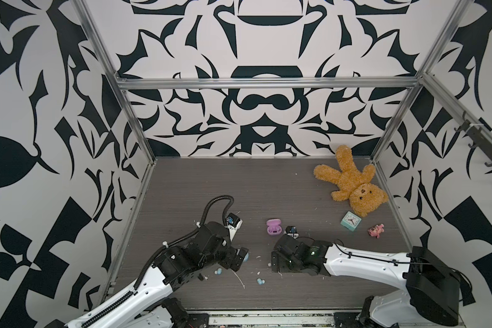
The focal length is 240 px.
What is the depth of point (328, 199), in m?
1.080
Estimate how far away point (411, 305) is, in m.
0.491
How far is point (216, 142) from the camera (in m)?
1.214
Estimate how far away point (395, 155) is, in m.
1.129
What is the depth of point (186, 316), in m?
0.680
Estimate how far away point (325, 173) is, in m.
1.088
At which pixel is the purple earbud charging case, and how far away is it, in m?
(273, 225), 0.984 m
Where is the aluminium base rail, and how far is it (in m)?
(287, 325), 0.769 m
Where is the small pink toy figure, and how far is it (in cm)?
(375, 231), 94.8 cm
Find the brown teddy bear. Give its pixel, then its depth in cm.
(365, 197), 98.3 cm
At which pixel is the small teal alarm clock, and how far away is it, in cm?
(350, 221), 98.6 cm
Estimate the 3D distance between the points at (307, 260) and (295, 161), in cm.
75.4
